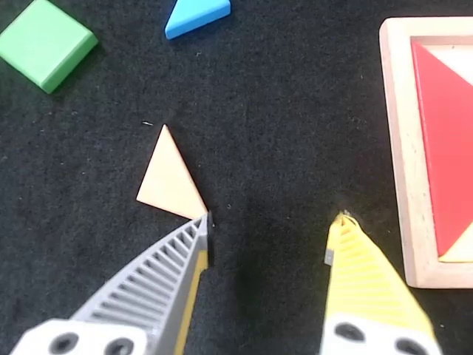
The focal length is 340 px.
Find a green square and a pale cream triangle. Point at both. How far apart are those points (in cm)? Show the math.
Green square: pixel (46, 43), depth: about 15.5 cm
Pale cream triangle: pixel (170, 181), depth: about 14.1 cm
Difference across the image: about 8.6 cm
Depth difference = 15.5 - 14.1 = 1.4 cm
Straight-line distance = sqrt(difference across the image^2 + depth difference^2) = sqrt(8.6^2 + 1.4^2) = 8.7 cm
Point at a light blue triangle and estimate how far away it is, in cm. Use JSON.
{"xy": [196, 14], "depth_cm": 16.0}
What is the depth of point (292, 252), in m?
0.14
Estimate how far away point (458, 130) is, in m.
0.14
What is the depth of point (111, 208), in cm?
14.7
